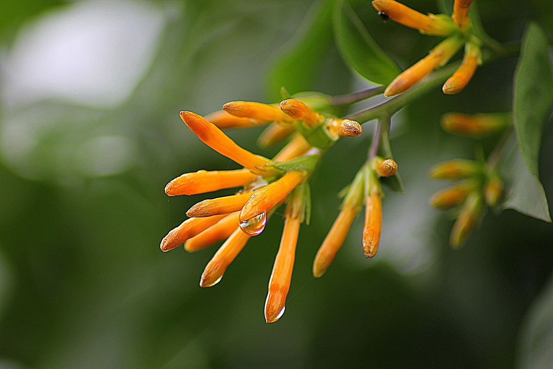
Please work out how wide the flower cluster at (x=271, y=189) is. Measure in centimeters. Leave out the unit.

4.9

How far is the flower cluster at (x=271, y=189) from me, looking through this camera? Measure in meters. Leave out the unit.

0.130

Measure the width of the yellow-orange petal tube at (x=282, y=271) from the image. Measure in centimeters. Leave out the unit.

0.4

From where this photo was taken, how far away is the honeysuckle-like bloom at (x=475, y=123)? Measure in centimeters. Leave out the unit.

18.4

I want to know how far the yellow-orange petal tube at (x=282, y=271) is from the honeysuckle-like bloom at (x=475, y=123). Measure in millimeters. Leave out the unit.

81

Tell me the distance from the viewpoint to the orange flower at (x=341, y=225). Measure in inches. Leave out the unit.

5.7

